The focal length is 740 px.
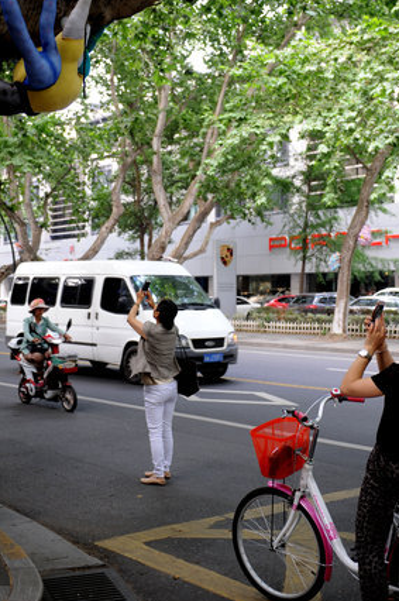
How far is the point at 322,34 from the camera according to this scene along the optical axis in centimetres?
2586

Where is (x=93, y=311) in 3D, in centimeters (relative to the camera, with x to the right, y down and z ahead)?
(-205, 20, 1435)

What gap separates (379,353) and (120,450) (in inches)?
203

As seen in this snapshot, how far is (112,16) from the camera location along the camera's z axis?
5355 mm

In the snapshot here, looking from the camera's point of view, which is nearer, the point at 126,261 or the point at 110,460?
the point at 110,460

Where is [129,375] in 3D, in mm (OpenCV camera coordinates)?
(-1265, 1350, 13335)

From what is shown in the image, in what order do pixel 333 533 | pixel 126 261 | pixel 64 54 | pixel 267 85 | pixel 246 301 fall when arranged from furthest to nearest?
pixel 246 301 → pixel 267 85 → pixel 126 261 → pixel 64 54 → pixel 333 533

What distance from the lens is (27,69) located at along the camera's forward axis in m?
4.51

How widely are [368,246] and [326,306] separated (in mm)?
7962

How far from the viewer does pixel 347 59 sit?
63.4 feet

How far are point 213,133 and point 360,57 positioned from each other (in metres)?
9.26

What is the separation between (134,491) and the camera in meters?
6.58

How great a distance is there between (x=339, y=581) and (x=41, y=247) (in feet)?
204

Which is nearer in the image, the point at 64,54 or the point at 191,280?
the point at 64,54

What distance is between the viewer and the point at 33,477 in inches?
279

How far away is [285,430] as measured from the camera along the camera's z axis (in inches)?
153

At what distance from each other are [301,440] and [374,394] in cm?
67

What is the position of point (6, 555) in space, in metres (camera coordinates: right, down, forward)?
(-1.16, 1.52, 4.51)

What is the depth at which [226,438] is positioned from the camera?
8.85m

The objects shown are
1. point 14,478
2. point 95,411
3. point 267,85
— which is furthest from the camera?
point 267,85

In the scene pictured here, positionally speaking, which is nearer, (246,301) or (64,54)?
(64,54)

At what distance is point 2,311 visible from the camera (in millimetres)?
49759

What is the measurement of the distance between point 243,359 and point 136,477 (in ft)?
38.9
